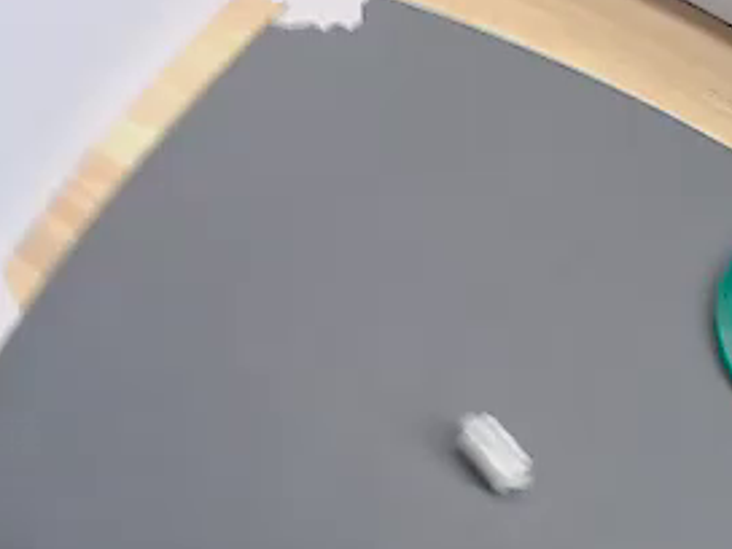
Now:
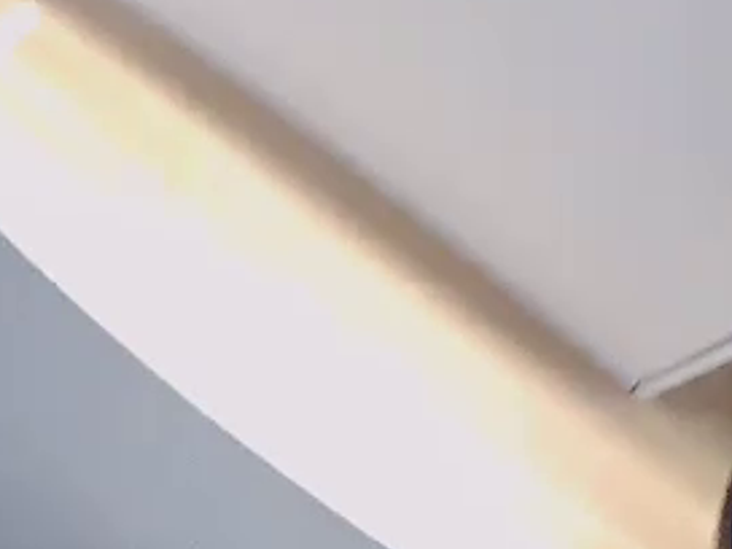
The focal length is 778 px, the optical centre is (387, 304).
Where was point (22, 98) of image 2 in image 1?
out of view
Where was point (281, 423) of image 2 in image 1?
[705, 121]
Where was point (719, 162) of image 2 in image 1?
out of view
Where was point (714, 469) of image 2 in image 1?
out of view
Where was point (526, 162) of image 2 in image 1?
out of view
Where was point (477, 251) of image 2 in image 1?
out of view
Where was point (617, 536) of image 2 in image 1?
out of view
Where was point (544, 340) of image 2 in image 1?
out of view
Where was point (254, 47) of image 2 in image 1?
out of view
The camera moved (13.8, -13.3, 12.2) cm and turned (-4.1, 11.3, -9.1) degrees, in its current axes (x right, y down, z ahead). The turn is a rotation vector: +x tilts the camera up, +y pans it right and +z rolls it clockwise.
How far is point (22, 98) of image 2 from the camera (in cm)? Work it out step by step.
In image 1: out of view, so can't triangulate
Depth ≈ 25.4 cm
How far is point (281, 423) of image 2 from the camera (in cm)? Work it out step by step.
In image 1: (705, 121)
Lens distortion: too large to triangulate
Depth ≈ 23.8 cm
